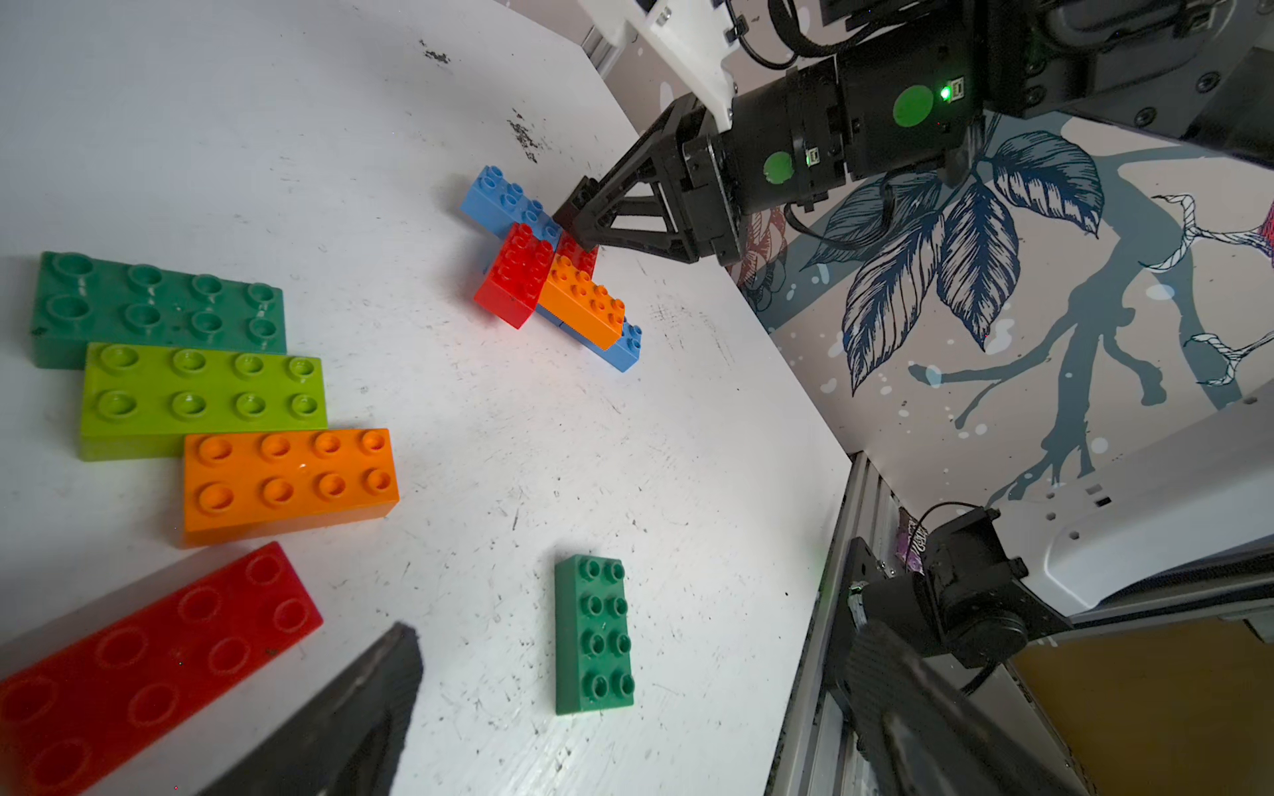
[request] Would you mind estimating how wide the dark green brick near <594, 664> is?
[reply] 0.034 m
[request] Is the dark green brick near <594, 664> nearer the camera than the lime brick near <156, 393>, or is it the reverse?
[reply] The lime brick
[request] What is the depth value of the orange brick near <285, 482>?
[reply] 0.158 m
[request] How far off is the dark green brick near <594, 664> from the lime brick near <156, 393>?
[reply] 0.193 m
